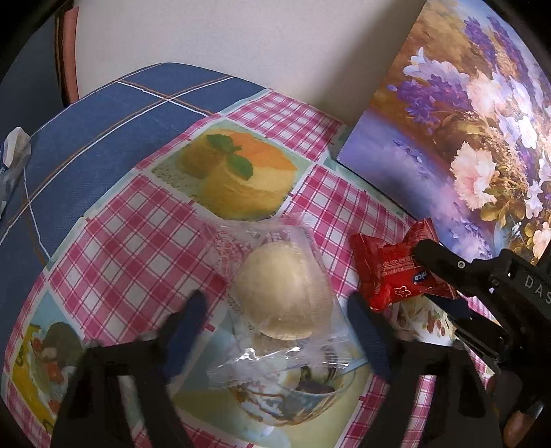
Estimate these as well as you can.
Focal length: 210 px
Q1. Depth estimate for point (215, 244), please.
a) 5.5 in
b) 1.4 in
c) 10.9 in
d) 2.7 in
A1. a

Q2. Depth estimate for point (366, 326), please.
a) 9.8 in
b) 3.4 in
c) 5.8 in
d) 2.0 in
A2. b

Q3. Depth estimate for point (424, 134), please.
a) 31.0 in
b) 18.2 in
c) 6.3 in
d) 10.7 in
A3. c

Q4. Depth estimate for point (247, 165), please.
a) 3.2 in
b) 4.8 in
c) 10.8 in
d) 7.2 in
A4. d

